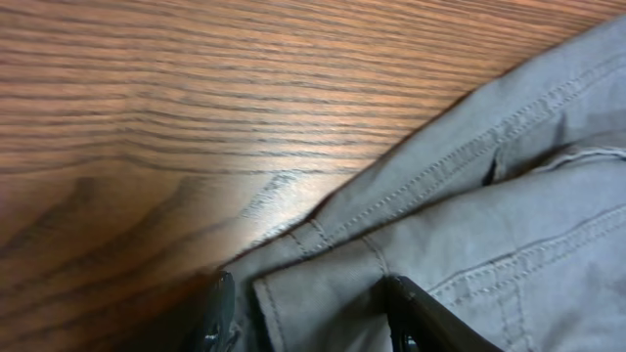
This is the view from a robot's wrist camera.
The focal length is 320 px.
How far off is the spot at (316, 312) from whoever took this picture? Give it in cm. About 9.9cm.
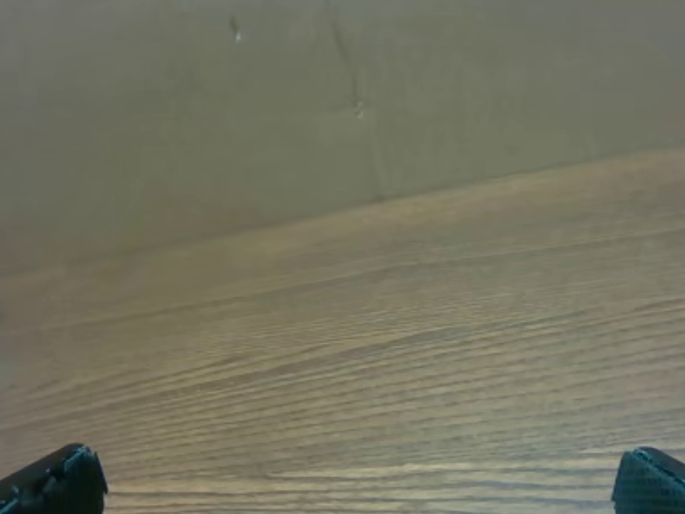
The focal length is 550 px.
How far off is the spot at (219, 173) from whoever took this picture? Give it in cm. About 65.1cm.
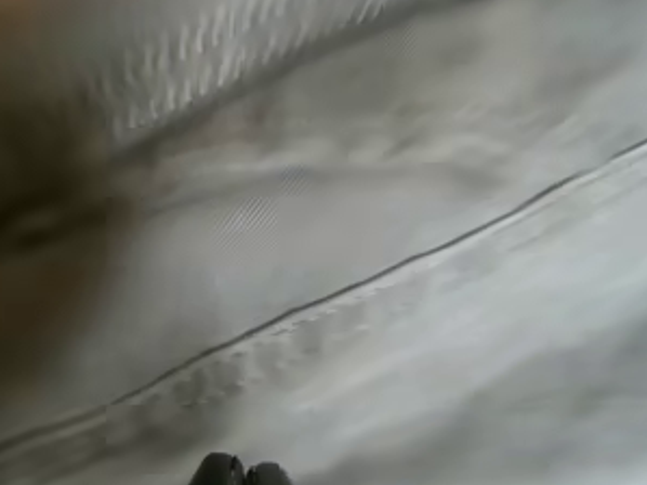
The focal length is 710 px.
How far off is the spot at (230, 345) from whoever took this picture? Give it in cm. About 12.7cm.
